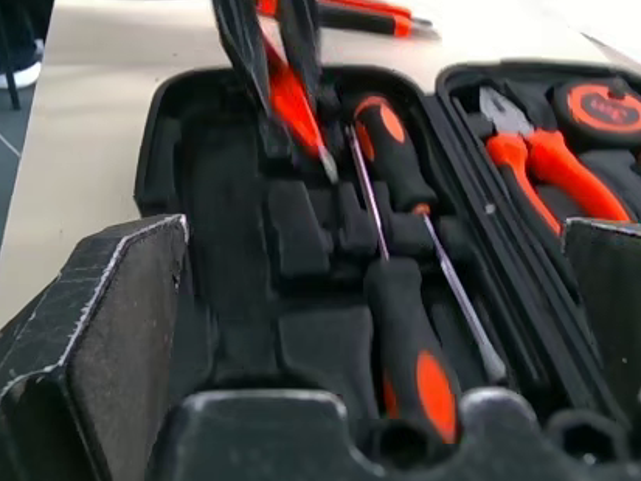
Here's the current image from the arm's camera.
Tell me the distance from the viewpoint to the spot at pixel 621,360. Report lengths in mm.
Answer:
84 millimetres
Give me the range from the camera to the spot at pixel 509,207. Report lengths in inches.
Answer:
10.4 inches
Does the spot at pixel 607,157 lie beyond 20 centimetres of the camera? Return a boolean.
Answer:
true
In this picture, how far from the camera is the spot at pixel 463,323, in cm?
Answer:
23.4 centimetres
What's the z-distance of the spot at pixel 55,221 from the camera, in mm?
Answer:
277 millimetres
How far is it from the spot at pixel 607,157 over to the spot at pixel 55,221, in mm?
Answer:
266 millimetres
